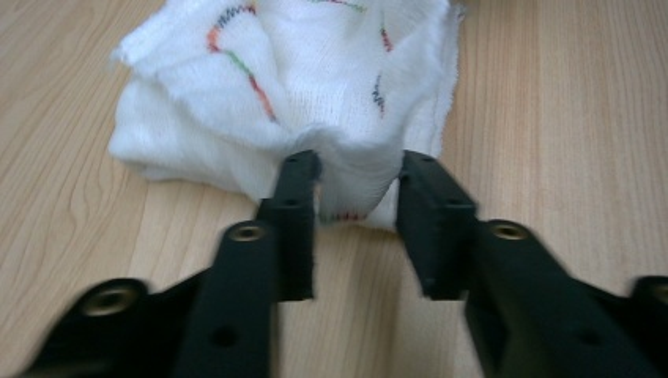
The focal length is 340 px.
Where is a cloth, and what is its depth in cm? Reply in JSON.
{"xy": [270, 79], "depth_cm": 12.6}
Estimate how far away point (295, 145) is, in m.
0.105
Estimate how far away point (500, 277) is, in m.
0.061
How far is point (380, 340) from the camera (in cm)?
11.7
